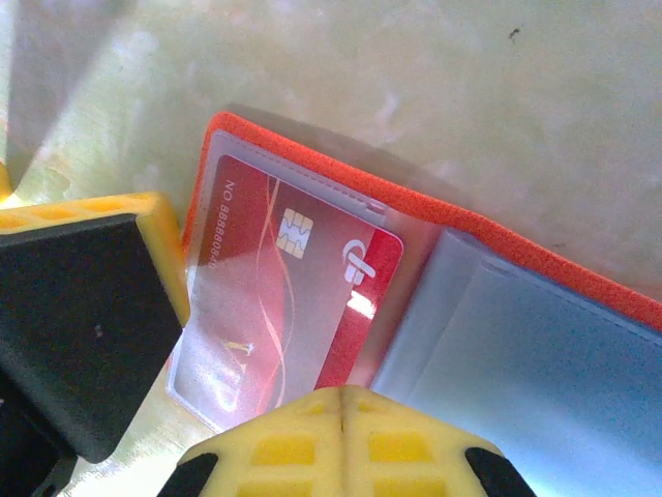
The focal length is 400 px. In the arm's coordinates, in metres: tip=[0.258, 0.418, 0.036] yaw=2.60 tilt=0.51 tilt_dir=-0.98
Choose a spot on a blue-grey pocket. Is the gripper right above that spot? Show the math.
Blue-grey pocket: pixel (517, 353)
Spot straight below the gripper: (369, 371)
Offset right in the image: about 0.036 m
Offset up in the image: about 0.012 m
Image right, in the arm's axes = (cos(yaw), sin(yaw)) = (cos(2.60), sin(2.60)) = (-0.857, 0.516)
Image up, in the arm's axes = (-sin(yaw), cos(yaw)) = (-0.516, -0.857)
Move = offset right * image right + offset up * image up = 0.036 * (-0.857, 0.516) + 0.012 * (-0.516, -0.857) = (-0.037, 0.008) m
Goal = tip + move = (0.258, 0.418) + (-0.037, 0.008) = (0.221, 0.426) m
Distance to move = sqrt((-0.037)^2 + 0.008^2) = 0.038 m
Lined up (within 0.02 m)? 0.038 >= 0.02, so no
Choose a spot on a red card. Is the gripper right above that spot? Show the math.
Red card: pixel (280, 300)
Spot straight below the gripper: (369, 371)
Offset right in the image: about -0.026 m
Offset up in the image: about 0.017 m
Image right, in the arm's axes = (cos(yaw), sin(yaw)) = (cos(2.60), sin(2.60)) = (-0.857, 0.516)
Image up, in the arm's axes = (-sin(yaw), cos(yaw)) = (-0.516, -0.857)
Move = offset right * image right + offset up * image up = -0.026 * (-0.857, 0.516) + 0.017 * (-0.516, -0.857) = (0.014, -0.028) m
Goal = tip + move = (0.258, 0.418) + (0.014, -0.028) = (0.272, 0.390) m
Distance to move = sqrt(0.014^2 + (-0.028)^2) = 0.031 m
Lined up (within 0.02 m)? 0.031 >= 0.02, so no
